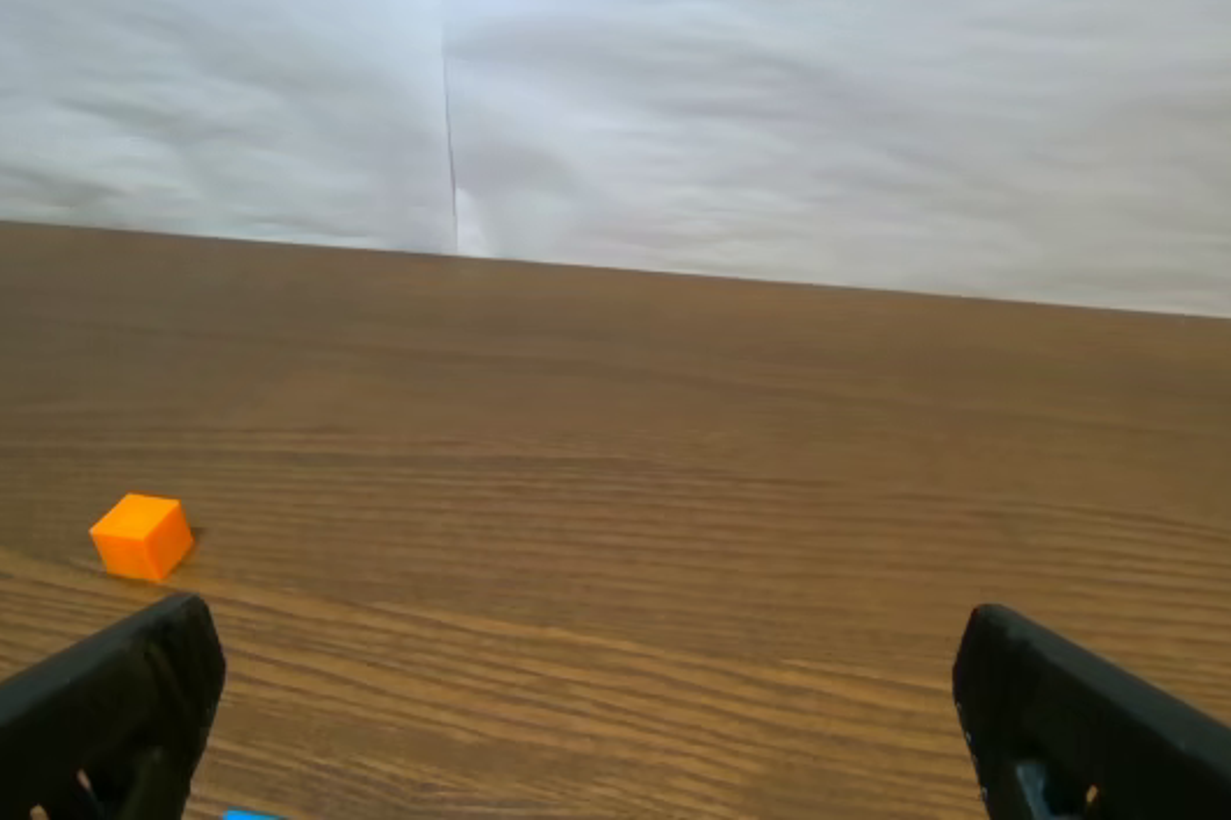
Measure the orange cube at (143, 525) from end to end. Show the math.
True size ~ 3.8 cm
Endpoints: (135, 580), (148, 495)
Apparent size = sqrt((148 - 135)**2 + (580 - 495)**2) = 86 px
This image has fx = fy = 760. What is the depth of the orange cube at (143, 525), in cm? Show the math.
Depth = focal length * true size / apparent size = 760 * 3.8 / 86 = 33.6 cm
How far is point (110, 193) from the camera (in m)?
0.691
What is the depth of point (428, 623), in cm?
32.3
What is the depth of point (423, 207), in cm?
64.7
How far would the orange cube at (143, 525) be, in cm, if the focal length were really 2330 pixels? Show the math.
Depth = focal length * true size / apparent size = 2330 * 3.8 / 86 = 103.0 cm
